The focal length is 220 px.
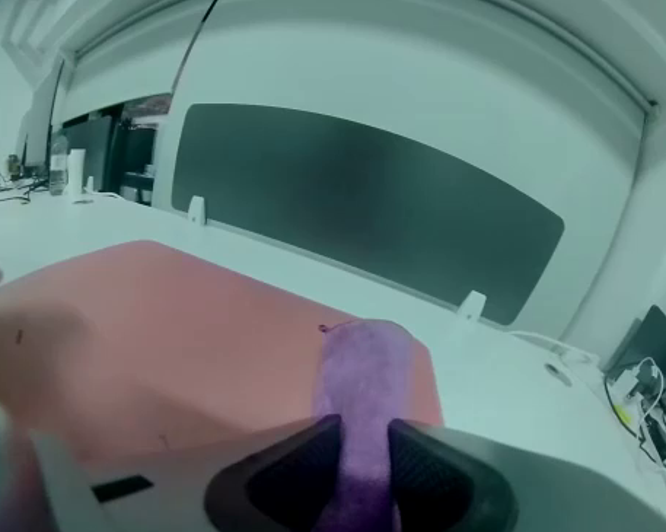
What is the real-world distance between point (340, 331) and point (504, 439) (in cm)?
16.9

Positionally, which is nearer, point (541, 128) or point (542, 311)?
point (541, 128)

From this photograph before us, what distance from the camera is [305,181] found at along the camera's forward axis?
0.384 meters

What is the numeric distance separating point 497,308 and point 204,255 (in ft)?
1.655

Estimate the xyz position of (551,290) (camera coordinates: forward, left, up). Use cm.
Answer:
(50.9, -70.6, -5.0)

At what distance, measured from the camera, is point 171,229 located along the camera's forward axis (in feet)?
1.265

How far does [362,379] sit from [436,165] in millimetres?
346

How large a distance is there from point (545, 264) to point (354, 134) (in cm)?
40.8

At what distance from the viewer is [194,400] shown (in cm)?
10.8

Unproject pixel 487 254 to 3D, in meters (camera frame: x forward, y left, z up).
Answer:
(0.327, -0.264, 0.029)

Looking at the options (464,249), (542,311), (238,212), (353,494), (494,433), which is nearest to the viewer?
(353,494)

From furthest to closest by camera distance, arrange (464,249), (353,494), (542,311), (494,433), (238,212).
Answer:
(542,311) > (238,212) > (464,249) > (494,433) > (353,494)

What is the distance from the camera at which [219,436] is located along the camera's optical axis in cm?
9.6

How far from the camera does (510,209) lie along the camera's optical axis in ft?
0.985

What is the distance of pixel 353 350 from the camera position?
12.3 centimetres

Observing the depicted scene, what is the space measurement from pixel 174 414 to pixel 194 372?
0.034 meters

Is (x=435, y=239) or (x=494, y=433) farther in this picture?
(x=435, y=239)

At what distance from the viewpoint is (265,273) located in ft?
1.007

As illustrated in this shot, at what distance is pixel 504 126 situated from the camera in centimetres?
47.7

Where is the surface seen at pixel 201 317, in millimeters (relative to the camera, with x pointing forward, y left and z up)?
(182, 118, -41)

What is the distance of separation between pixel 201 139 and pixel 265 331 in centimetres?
44.9

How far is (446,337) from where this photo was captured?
264mm
